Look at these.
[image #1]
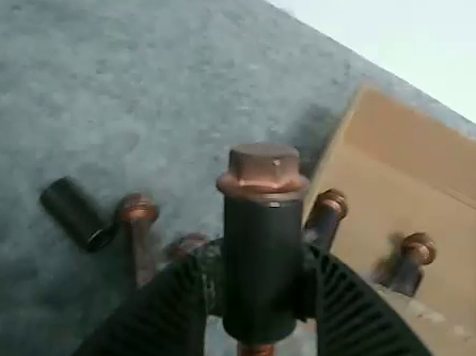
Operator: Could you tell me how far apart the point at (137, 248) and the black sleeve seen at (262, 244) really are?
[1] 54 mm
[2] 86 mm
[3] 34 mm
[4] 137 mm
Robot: 4
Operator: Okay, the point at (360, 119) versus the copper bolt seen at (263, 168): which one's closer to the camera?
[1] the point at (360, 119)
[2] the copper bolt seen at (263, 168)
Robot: 2
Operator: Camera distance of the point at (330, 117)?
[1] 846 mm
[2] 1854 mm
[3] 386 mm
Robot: 3
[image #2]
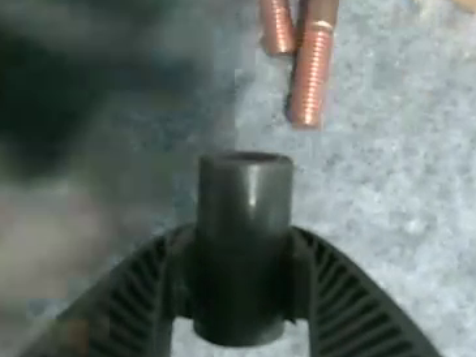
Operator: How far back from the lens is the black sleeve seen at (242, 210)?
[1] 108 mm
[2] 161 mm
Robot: 1
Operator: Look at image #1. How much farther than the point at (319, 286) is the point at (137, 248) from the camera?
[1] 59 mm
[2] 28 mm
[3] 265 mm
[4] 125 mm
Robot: 4
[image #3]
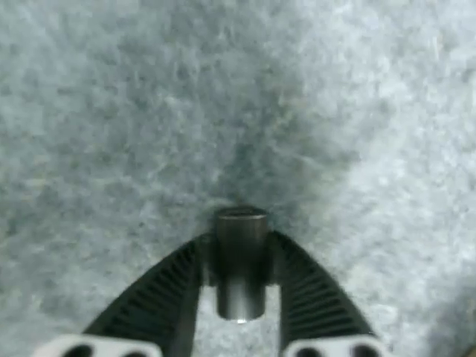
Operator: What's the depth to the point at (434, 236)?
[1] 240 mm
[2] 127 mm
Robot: 2
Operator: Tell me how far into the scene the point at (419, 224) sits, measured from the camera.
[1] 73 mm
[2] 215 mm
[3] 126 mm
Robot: 3
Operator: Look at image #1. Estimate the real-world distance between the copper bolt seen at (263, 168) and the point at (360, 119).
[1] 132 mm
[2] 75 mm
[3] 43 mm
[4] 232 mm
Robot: 4
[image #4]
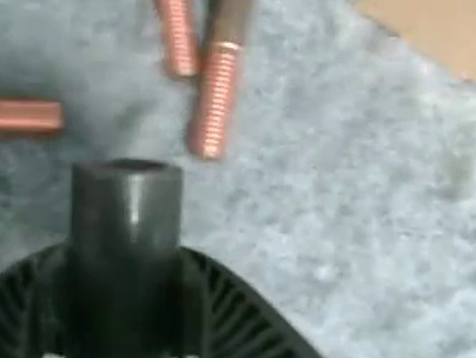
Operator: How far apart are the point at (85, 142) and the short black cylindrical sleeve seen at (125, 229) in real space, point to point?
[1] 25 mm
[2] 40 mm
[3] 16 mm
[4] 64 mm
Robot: 4
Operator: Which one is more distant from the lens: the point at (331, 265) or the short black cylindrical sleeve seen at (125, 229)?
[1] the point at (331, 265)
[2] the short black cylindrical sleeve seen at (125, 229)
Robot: 1
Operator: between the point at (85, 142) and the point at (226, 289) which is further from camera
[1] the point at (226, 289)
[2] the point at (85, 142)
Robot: 2
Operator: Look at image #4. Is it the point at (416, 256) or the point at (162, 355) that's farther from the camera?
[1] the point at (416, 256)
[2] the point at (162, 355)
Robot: 1
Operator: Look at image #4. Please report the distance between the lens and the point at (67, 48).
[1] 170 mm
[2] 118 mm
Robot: 1
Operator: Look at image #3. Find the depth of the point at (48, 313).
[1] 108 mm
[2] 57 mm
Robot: 1
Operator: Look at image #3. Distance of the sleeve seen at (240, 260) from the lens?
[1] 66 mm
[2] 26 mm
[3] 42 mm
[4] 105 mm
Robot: 4
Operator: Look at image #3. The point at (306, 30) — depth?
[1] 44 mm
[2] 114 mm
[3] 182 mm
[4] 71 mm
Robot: 2
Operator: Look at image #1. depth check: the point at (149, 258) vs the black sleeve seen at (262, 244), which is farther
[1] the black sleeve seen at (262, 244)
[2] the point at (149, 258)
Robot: 2
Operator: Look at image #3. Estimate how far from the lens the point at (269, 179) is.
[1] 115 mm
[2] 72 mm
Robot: 1
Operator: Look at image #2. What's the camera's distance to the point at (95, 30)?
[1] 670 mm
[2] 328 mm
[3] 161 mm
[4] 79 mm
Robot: 3
